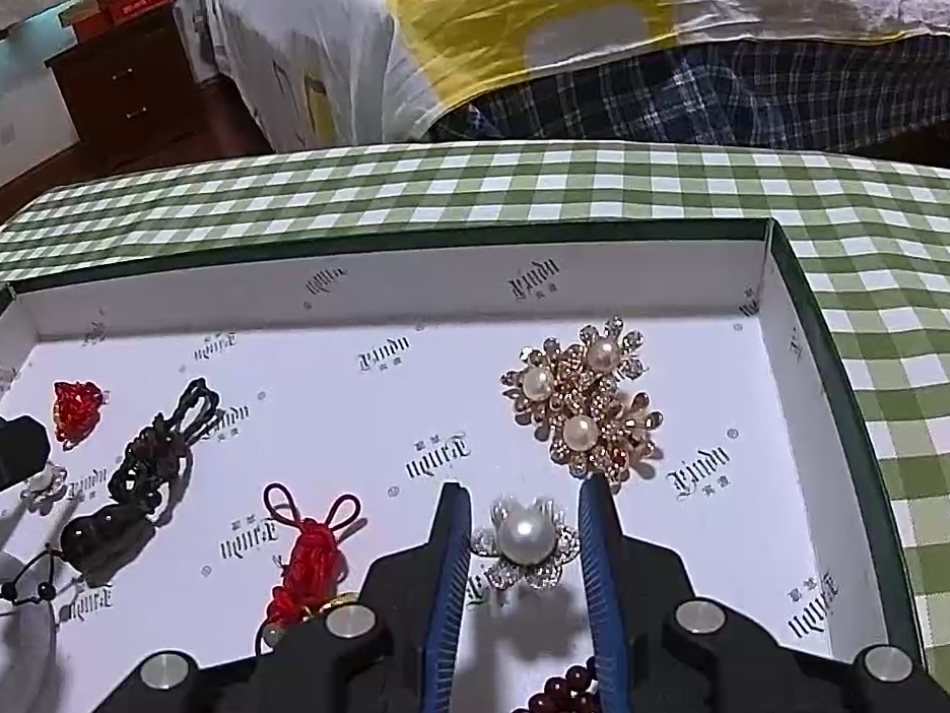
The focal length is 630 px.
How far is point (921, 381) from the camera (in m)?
0.17
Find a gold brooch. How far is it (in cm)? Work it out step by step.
Position in the image: (565, 391)
Edge pixels: (568, 348), (614, 489)
Span in the image = √((614 - 568)² + (489 - 348)²) = 148 px
Actual span ≈ 4.1 cm
Distance = focal length × actual span / span in the image = 630 × 4.1 / 148 = 17.5 cm
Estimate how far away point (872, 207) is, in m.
0.27
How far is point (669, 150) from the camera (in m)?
0.33
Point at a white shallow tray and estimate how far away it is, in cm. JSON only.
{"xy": [356, 359], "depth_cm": 20.4}
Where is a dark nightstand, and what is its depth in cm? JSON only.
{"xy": [125, 84], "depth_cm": 157.4}
